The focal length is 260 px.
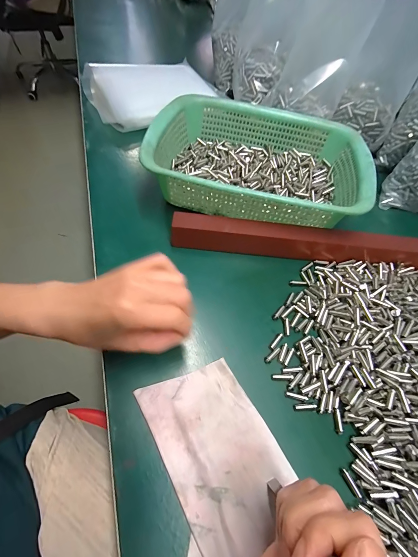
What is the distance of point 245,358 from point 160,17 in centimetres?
135.9

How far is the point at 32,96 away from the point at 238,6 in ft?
6.762

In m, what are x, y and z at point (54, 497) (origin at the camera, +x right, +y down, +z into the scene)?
(-0.169, 0.239, 0.285)

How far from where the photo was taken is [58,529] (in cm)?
27.5

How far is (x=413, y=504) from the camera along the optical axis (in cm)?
20.8

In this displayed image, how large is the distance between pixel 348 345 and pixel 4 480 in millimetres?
392

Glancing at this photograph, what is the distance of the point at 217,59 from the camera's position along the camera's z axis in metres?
0.574

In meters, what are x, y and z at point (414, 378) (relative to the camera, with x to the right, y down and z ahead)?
(0.203, 0.099, 0.258)

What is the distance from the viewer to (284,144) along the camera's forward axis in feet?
1.461

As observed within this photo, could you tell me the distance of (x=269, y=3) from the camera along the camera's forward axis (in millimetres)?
453

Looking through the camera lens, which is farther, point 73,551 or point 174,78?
point 174,78

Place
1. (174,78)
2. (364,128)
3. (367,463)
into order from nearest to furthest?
(367,463)
(364,128)
(174,78)

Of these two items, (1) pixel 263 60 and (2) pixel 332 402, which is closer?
(2) pixel 332 402

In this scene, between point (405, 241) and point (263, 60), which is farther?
point (263, 60)

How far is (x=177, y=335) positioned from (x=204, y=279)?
113 millimetres

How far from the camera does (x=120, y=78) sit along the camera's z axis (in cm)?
50.5

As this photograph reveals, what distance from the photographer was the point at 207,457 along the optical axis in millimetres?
215

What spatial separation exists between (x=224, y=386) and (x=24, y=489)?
248mm

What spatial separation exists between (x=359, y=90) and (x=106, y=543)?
2.349 feet

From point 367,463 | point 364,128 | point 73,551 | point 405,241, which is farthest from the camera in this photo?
point 364,128

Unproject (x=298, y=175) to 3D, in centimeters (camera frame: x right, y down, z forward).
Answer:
(14.4, -16.5, 41.8)

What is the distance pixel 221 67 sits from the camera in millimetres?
582

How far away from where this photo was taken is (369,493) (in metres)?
0.214
